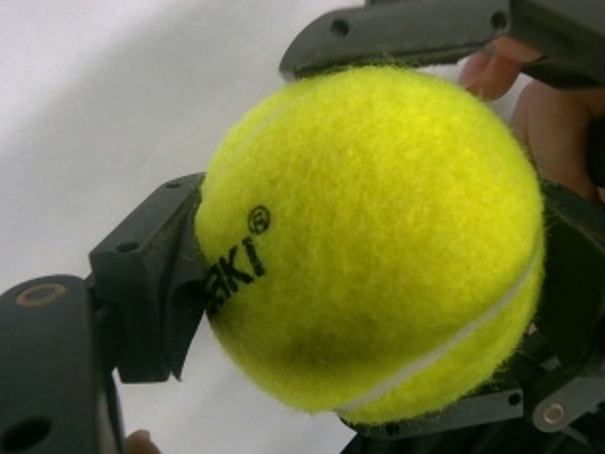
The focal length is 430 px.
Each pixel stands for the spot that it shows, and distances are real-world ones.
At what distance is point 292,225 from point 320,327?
0.054 feet

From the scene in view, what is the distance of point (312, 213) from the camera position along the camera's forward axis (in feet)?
0.21

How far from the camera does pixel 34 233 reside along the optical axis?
0.461 feet

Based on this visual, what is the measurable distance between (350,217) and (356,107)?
0.057 feet

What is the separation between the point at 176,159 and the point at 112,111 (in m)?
0.02

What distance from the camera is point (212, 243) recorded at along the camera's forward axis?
0.259 feet

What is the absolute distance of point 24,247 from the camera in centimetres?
14.0

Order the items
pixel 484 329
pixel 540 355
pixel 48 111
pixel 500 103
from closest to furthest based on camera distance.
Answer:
pixel 484 329
pixel 540 355
pixel 48 111
pixel 500 103

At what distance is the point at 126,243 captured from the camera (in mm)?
75

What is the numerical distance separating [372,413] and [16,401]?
53 mm

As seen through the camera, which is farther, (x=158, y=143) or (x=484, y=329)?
(x=158, y=143)

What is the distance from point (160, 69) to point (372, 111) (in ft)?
0.34

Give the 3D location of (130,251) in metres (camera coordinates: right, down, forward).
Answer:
(-0.028, 0.004, 0.075)

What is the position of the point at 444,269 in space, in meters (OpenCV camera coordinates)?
(0.020, 0.006, 0.061)

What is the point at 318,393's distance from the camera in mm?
73

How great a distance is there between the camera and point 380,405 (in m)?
0.07

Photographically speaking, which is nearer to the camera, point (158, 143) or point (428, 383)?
point (428, 383)

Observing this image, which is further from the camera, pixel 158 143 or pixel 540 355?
pixel 158 143

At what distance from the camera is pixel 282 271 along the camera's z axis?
0.07m

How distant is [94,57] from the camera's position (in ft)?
0.45

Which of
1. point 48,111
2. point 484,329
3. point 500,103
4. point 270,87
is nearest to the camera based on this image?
point 484,329

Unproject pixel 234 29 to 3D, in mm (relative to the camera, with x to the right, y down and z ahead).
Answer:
(-23, -67, 150)
